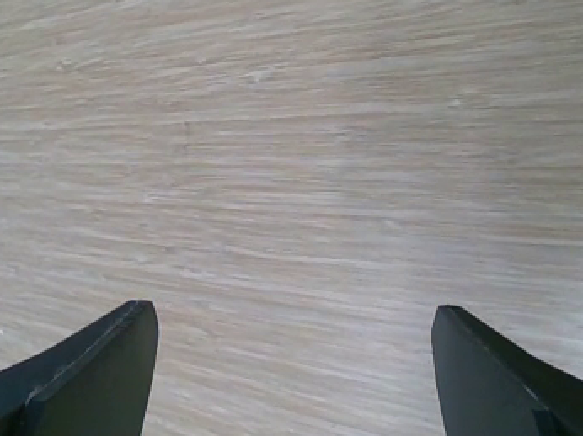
Which is the more distant of the point at (229, 266) and the point at (14, 356)?
Options: the point at (229, 266) | the point at (14, 356)
Answer:
the point at (14, 356)
depth from camera for the point at (64, 293)
Options: 85.8 cm | 22.7 cm | 44.1 cm
Answer:
44.1 cm
Tell me how far it is between the point at (64, 293) and the point at (41, 283).
Options: 1.6 cm | 2.9 cm
Answer:
2.9 cm
Which is farther from the spot the photo was taken from, the point at (290, 297) or the point at (41, 283)?
Options: the point at (290, 297) | the point at (41, 283)
Answer:
the point at (41, 283)
How far is the point at (386, 105) from the point at (14, 356)?
Options: 36.1 cm | 23.2 cm
Answer:
36.1 cm
